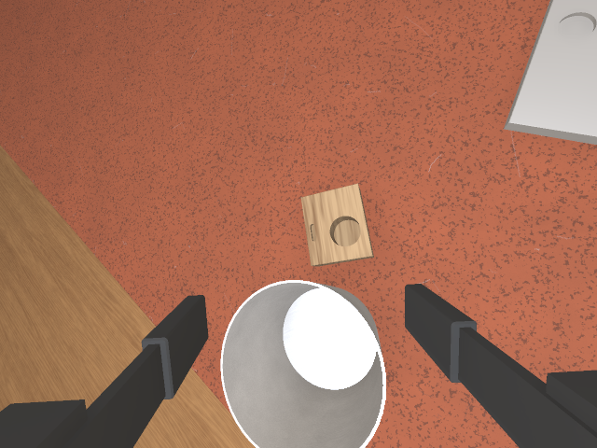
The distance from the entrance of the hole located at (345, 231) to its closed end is 2.1 cm.
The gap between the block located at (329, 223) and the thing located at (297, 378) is 1.9 cm.
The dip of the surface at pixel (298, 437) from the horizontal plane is 85 deg.
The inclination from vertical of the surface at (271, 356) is 5 deg.
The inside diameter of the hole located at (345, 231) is 3.1 cm.
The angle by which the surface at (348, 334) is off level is 0 deg.
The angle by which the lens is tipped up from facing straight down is 22 deg.
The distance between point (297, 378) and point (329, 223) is 16.0 cm.
